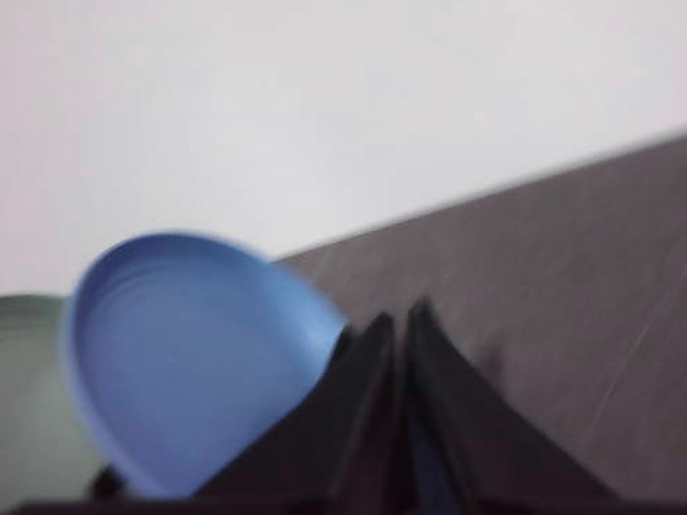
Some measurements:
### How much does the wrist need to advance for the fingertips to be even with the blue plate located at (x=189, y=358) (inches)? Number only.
7.3

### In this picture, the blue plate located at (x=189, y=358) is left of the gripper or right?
left

